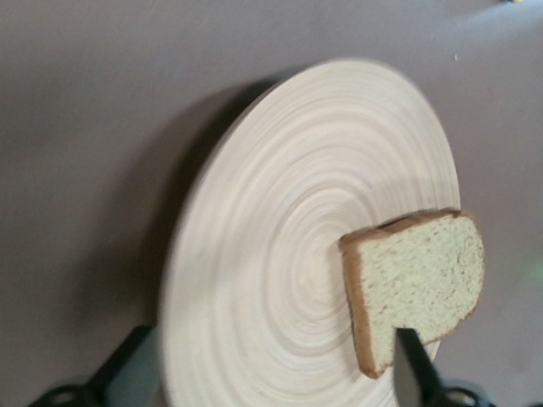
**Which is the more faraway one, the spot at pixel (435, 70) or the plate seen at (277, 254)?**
the spot at pixel (435, 70)

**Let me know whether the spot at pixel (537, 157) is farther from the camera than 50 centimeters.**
yes

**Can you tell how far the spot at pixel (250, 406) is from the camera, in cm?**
29.2 centimeters

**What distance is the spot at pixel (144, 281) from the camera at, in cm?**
25.9 centimeters

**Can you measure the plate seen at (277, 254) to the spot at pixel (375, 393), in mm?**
173 millimeters

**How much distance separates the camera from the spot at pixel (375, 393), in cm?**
38.3 centimeters

